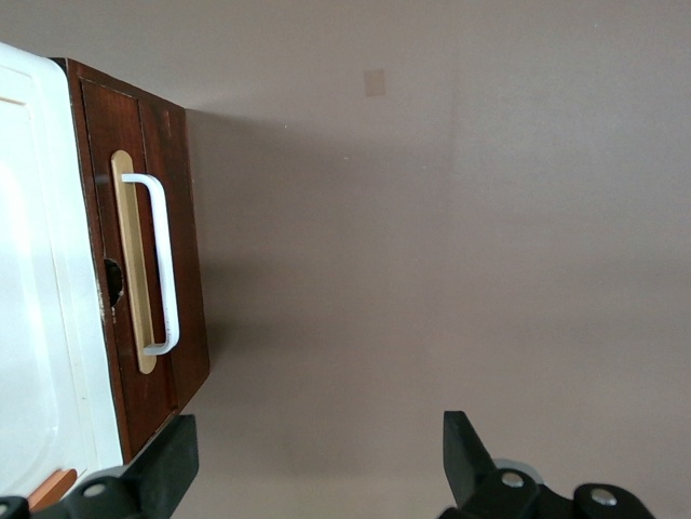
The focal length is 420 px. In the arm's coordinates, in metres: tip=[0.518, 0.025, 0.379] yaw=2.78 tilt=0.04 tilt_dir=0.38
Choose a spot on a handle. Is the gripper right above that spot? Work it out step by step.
Handle: pixel (162, 266)
Spot straight below the gripper: (346, 249)
Error right in the picture: about -0.166 m
Error up in the picture: about 0.008 m (as if seen from straight overhead; perspective puts the point's pixel below the landing spot)
Picture right, in the arm's axes = (cos(yaw), sin(yaw)) = (cos(2.78), sin(2.78)) = (-0.935, 0.354)
Picture up, in the arm's axes = (-sin(yaw), cos(yaw)) = (-0.354, -0.935)
Move = error right * picture right + error up * picture up = -0.166 * (-0.935, 0.354) + 0.008 * (-0.354, -0.935) = (0.152, -0.066) m
New position = tip + move = (0.518, 0.025) + (0.152, -0.066) = (0.670, -0.041) m
Distance to move = sqrt(0.152^2 + (-0.066)^2) = 0.166 m
Lined up (within 0.02 m)? 0.166 >= 0.02, so no
